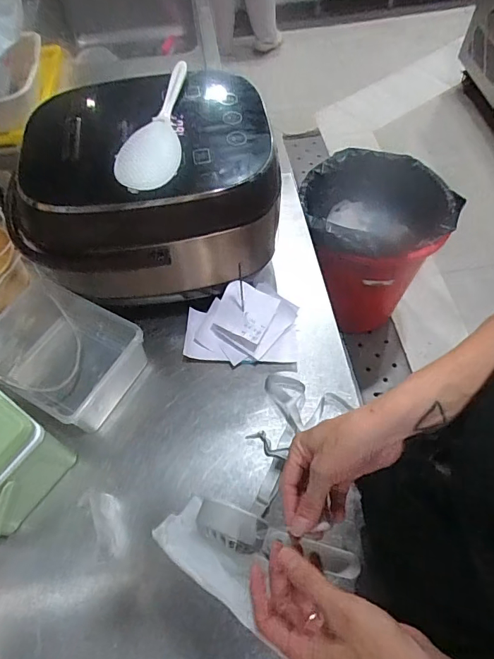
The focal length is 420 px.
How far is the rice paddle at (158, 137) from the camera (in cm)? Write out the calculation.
Edge pixels: (187, 67), (114, 177)
Actual size ≈ 16.3 cm
Size in the image = √((187 − 114)² + (177 − 67)²) = 132 px
Distance = focal length × actual size / size in the image = 420 × 16.3 / 132 = 51.9 cm
